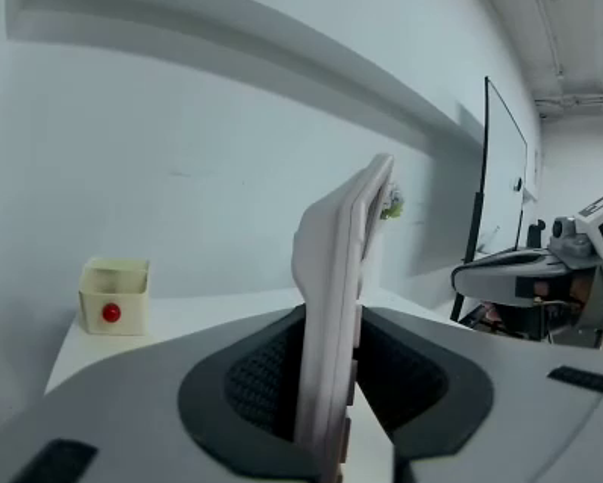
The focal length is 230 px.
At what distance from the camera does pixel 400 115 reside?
0.88 metres

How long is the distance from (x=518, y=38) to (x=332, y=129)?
3036 mm

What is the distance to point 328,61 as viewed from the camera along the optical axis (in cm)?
59.7

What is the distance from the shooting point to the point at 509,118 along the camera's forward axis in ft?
3.04

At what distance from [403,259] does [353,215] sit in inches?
44.42

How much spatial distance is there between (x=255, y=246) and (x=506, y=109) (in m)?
1.56

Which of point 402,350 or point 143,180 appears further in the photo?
point 143,180

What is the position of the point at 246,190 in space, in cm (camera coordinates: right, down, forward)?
(-16.3, -14.6, 64.8)

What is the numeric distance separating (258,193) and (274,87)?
0.34m

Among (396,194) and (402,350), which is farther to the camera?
(396,194)

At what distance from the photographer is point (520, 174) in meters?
1.21

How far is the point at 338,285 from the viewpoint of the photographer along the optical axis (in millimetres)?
88

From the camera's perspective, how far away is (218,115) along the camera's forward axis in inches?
21.76

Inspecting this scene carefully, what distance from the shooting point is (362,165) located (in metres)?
0.83

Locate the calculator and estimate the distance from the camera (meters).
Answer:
[338, 289], 0.088 meters

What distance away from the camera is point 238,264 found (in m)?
0.69

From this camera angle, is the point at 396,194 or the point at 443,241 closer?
the point at 396,194

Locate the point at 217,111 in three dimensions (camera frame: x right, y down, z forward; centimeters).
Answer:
(-24.1, -34.6, 54.6)
